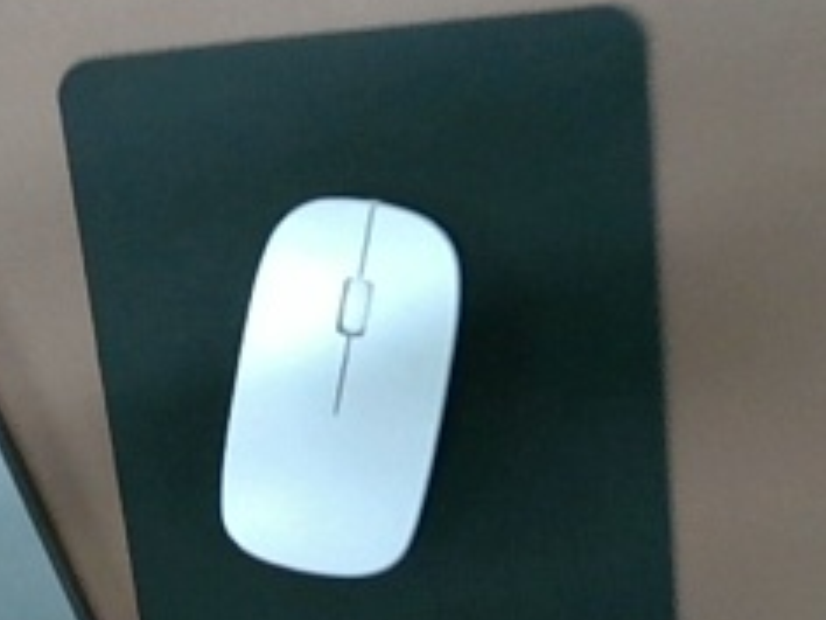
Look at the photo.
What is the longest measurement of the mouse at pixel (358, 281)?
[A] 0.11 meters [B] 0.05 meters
A
